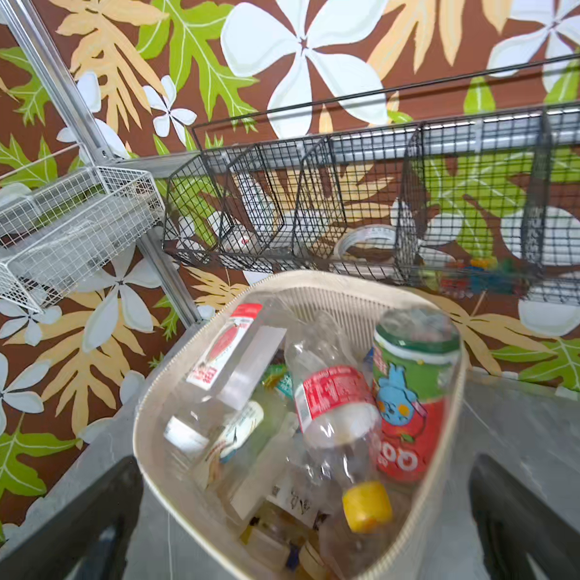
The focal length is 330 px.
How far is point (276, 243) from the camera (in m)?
0.608
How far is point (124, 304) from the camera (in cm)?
73.9
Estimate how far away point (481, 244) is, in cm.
44.5
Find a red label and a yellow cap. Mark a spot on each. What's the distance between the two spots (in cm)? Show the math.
Red label: pixel (337, 387), depth ~ 24.4 cm
Yellow cap: pixel (366, 502), depth ~ 22.2 cm
Gap across the image ~ 6.9 cm
Depth gap = 24.4 - 22.2 = 2.2 cm
Total distance = sqrt(gap across the image**2 + depth gap**2) = sqrt(6.9**2 + 2.2**2) = 7.2 cm
